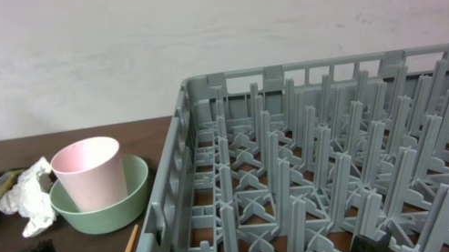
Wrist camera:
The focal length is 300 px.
[INFO] the pink cup grip opening: 6.5 cm.
[INFO] the pink cup at (x=86, y=171) to the green bowl at (x=105, y=220) dist: 5.9 cm.
